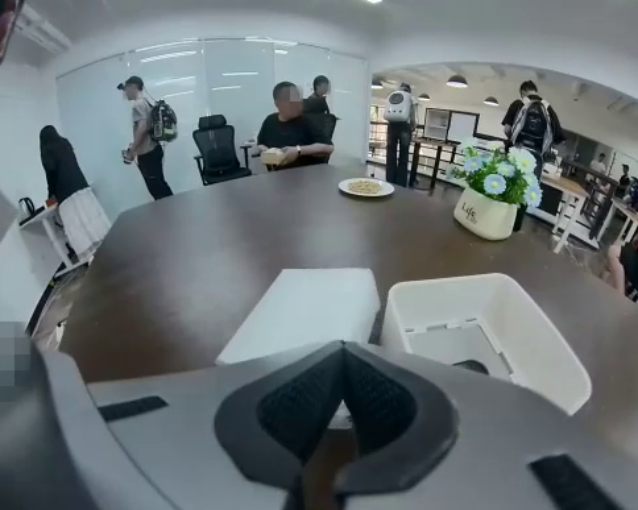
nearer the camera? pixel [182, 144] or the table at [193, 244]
the table at [193, 244]
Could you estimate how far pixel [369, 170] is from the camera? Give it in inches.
about 150.5 inches
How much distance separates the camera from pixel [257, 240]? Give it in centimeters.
about 33.9 centimeters
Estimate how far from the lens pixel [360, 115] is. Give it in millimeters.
about 3700 millimeters
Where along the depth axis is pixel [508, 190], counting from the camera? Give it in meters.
about 0.247 meters
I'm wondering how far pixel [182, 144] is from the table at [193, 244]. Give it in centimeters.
about 323.3 centimeters
